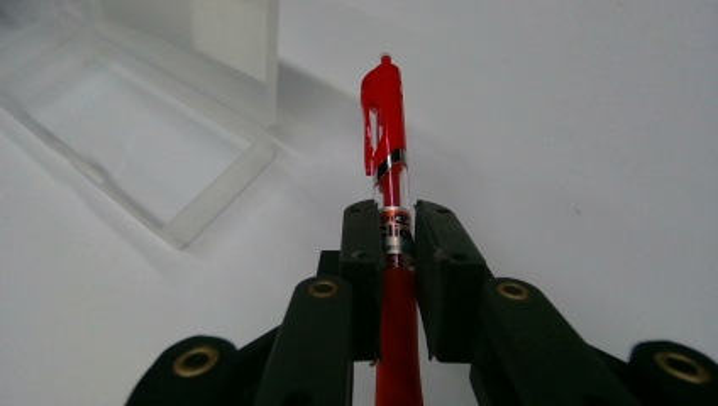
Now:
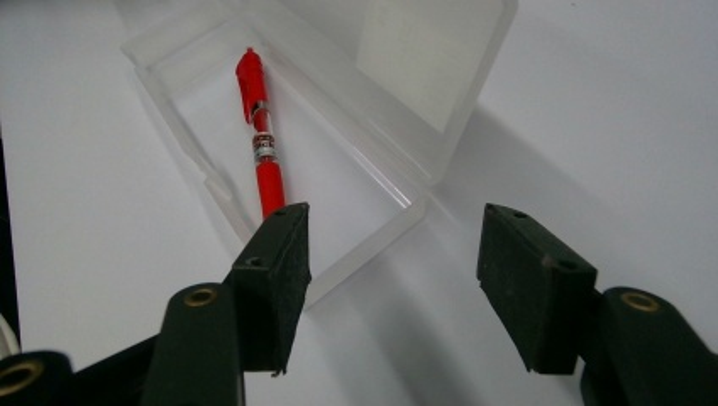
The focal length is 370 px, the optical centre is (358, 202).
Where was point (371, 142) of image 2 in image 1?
[223, 111]
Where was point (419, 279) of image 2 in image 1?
[272, 200]
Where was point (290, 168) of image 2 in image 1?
[154, 144]
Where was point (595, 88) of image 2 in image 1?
[388, 44]
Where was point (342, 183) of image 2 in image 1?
[202, 146]
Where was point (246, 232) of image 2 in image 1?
[120, 202]
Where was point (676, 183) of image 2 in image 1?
[446, 96]
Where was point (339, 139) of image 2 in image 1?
[195, 114]
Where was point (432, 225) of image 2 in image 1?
[279, 160]
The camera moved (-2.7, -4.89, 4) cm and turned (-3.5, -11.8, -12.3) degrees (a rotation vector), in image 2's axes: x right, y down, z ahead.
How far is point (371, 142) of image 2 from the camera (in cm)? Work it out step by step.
Same point in image 1: (223, 111)
Lens distortion: small
With the camera's turn undone = (223, 111) rotated by (3.5, 11.8, 12.3) degrees = (326, 73)
Disparity in y = 73 - 142 = -69 px
Pixels from centre = 73 - 202 = -129 px
Depth = (focal length × move down - pixels from centre × move ahead) / disparity = (370 × (-4.89) - (-129) × 4) / (-69) = (-1809.3 - (-516)) / (-69) = -1293.3 / (-69) = 18.7 cm
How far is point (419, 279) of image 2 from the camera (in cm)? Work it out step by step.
Same point in image 1: (272, 200)
Lens distortion: small
With the camera's turn undone = (272, 200) rotated by (3.5, 11.8, 12.3) degrees = (354, 168)
Disparity in y = 168 - 279 = -111 px
Pixels from centre = 168 - 202 = -34 px
Depth = (focal length × move down - pixels from centre × move ahead) / disparity = (370 × (-4.89) - (-34) × 4) / (-111) = (-1809.3 - (-136)) / (-111) = -1673.3 / (-111) = 15.1 cm
